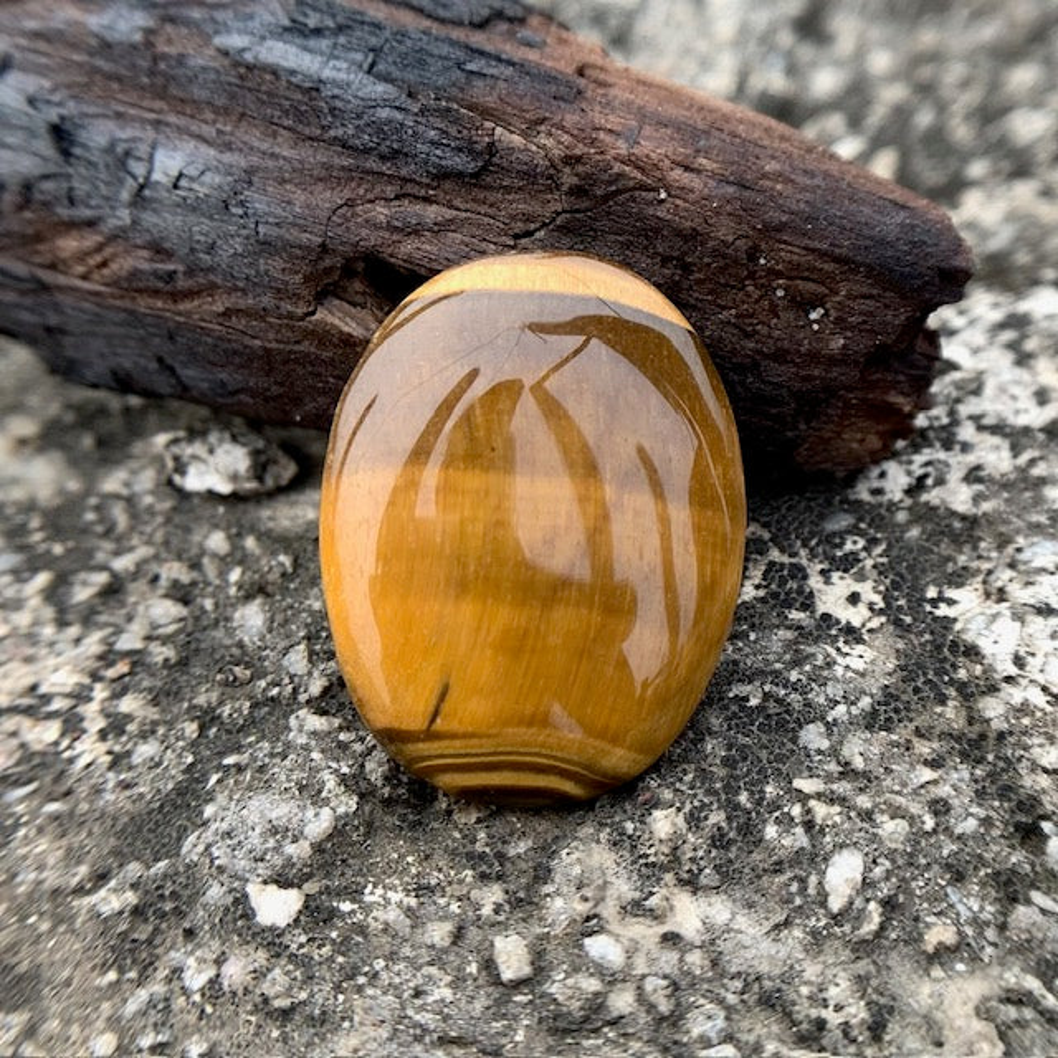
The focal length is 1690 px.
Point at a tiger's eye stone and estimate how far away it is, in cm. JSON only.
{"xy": [529, 526], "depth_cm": 11.3}
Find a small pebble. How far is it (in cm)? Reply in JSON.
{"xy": [843, 878], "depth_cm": 11.3}
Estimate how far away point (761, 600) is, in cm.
13.1
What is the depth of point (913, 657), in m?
0.126
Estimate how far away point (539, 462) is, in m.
0.113
